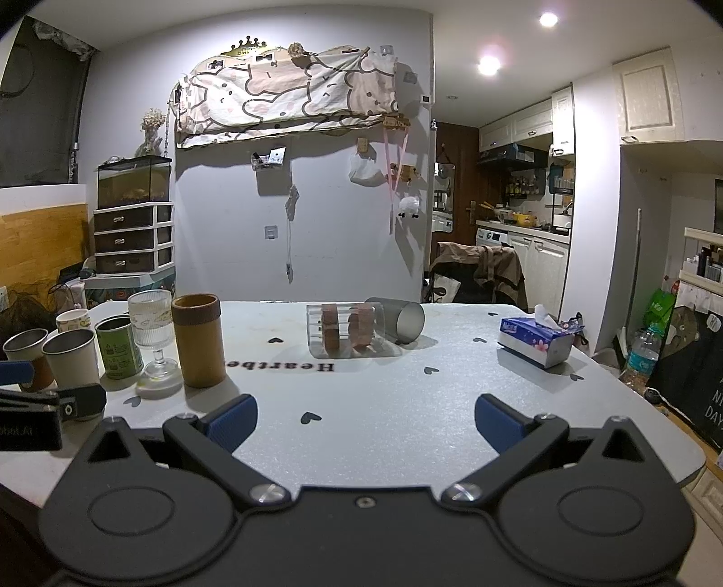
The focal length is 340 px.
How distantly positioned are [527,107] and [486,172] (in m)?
1.094

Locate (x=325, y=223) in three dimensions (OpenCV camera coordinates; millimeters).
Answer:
(-181, -372, 1350)

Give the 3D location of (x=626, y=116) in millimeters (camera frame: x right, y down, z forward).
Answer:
(1313, -1004, 1105)

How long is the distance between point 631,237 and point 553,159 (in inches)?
39.47

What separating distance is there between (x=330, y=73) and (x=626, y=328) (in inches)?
75.18

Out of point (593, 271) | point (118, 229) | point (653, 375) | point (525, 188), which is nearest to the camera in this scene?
point (118, 229)

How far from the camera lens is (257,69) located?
1.089 meters

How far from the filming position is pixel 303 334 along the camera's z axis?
2.082ft

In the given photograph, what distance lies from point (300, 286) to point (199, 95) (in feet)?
3.219

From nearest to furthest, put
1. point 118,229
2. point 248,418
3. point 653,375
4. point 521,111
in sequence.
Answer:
point 248,418 → point 118,229 → point 653,375 → point 521,111

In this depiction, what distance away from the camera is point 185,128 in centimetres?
110.6

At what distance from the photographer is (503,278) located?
142.2 cm

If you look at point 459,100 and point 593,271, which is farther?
point 459,100

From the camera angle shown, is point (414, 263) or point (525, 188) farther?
point (525, 188)

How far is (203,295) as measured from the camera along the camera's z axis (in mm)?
440

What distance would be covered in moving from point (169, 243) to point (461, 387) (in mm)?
1339

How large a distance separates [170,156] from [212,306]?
1.231 meters

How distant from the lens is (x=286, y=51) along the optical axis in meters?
1.075

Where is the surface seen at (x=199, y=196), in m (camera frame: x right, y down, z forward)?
(-0.730, -0.507, 1.259)

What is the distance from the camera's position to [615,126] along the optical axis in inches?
47.84

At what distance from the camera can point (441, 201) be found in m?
3.287

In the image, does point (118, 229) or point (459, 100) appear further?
point (459, 100)

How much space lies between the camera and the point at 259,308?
776mm
